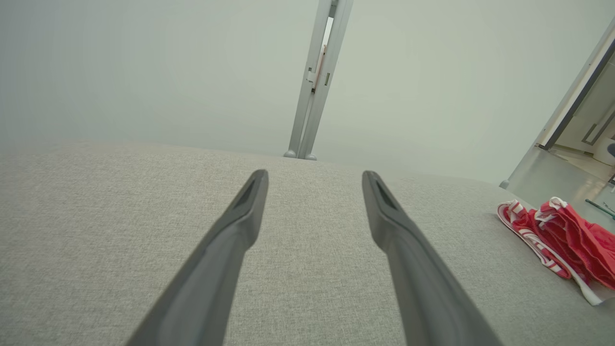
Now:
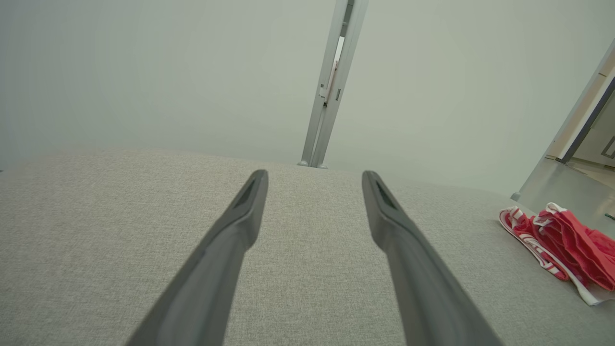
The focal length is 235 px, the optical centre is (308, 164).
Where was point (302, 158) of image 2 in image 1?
[289, 148]
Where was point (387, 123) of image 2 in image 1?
[379, 110]
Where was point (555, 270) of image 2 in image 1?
[557, 268]
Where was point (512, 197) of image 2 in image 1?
[501, 185]
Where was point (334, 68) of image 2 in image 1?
[322, 52]
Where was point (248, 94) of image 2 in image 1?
[228, 78]
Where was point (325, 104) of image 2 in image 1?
[313, 89]
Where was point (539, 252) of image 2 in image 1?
[540, 248]
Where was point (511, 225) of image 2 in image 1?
[510, 219]
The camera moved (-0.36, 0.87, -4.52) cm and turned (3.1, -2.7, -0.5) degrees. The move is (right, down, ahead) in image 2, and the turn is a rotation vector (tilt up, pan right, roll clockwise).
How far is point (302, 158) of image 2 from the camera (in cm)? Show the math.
In image 1: (289, 148)
Lens distortion: small
With the camera's turn undone = (289, 148) rotated by (-3.1, 2.7, 0.5) degrees = (300, 161)
Shift in y = 161 − 158 = 3 px, too small to triangulate
Estimated depth ≈ 82.2 cm
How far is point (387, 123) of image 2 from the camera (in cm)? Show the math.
In image 1: (379, 110)
Lens distortion: small
With the camera's turn undone = (379, 110) rotated by (-3.1, 2.7, 0.5) degrees = (391, 123)
Shift in x = 391 − 387 = 4 px, too small to triangulate
Estimated depth ≈ 80.2 cm
